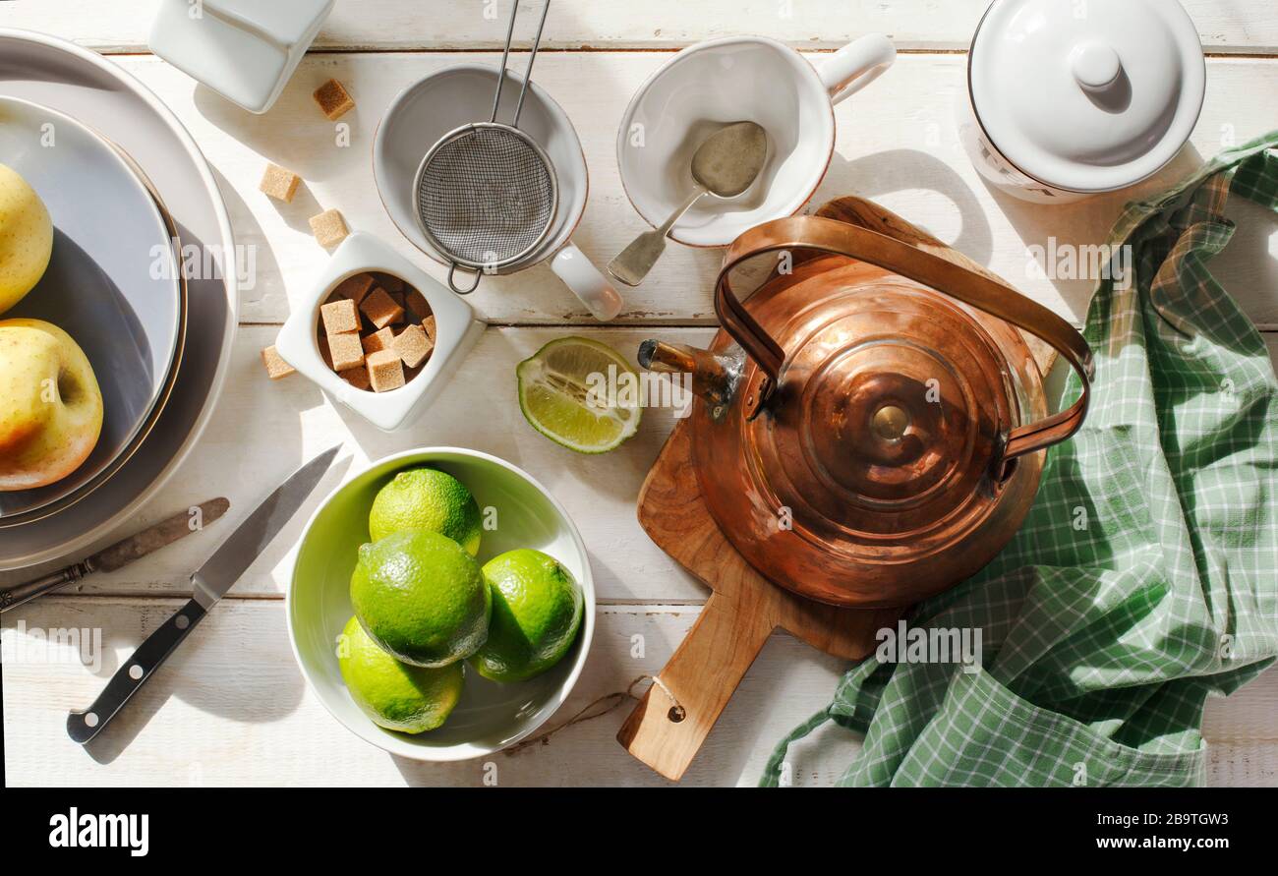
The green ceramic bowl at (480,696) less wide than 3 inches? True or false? False.
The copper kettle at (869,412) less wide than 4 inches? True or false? False.
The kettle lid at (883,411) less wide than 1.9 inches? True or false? False.
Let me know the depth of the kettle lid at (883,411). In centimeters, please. 51.0 centimeters.
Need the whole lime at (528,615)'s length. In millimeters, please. 60 millimeters.
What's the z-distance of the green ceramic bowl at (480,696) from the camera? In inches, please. 24.6 inches.
